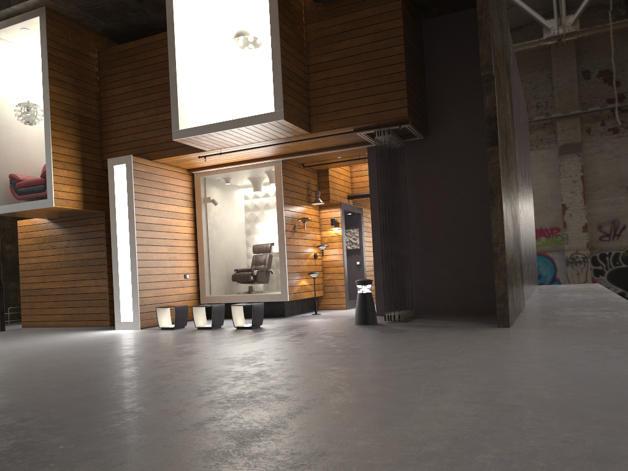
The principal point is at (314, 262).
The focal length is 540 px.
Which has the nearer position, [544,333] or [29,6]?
[544,333]

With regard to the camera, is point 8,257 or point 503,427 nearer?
point 503,427

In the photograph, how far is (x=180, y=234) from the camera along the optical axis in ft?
35.1

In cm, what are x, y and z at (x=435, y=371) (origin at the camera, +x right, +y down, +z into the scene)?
(96, 86, 430)

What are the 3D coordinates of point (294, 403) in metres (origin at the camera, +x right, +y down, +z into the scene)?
(-0.12, 0.90, 3.47)

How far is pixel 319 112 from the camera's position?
863 centimetres

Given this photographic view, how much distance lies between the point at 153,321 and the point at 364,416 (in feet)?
24.6

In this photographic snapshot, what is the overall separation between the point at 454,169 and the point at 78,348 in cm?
641

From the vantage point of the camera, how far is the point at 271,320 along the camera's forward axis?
9983 mm

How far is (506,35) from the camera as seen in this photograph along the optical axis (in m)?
9.62

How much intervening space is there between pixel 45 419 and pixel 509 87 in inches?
355

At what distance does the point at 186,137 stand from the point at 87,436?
20.8 feet

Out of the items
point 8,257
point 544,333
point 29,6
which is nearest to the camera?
point 544,333

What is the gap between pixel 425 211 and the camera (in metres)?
9.36

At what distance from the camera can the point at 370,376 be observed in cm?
424

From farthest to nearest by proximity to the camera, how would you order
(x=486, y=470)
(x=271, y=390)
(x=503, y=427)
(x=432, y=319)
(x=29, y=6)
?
(x=29, y=6), (x=432, y=319), (x=271, y=390), (x=503, y=427), (x=486, y=470)

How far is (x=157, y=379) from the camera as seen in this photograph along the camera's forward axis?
457 centimetres

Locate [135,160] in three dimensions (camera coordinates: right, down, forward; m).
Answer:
(-3.17, -1.82, 9.68)

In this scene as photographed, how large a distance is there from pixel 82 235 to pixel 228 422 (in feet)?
28.8

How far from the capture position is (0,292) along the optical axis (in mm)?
10784

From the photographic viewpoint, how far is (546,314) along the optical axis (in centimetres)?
839

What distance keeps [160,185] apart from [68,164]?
162cm

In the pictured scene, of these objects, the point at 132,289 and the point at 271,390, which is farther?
the point at 132,289
